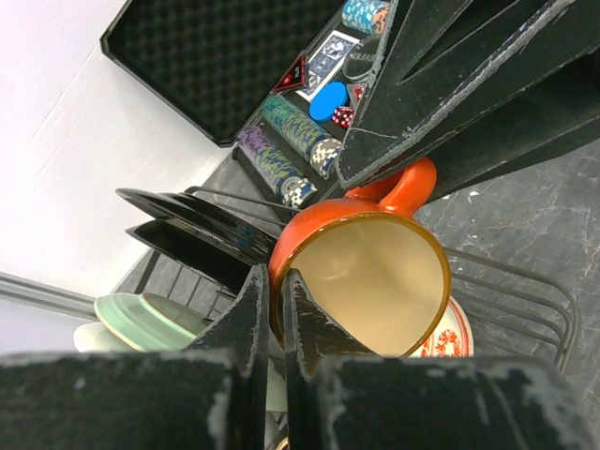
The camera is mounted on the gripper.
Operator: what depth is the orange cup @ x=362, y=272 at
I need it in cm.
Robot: 16.6 centimetres
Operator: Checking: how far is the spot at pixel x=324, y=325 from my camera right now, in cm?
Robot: 9.1 centimetres
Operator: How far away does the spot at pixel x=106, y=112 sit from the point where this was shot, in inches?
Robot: 22.5 inches
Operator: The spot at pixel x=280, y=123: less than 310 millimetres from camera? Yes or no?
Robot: No
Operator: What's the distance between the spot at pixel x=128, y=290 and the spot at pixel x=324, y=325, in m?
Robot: 0.697 metres
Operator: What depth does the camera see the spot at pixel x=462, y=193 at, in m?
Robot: 0.383 metres
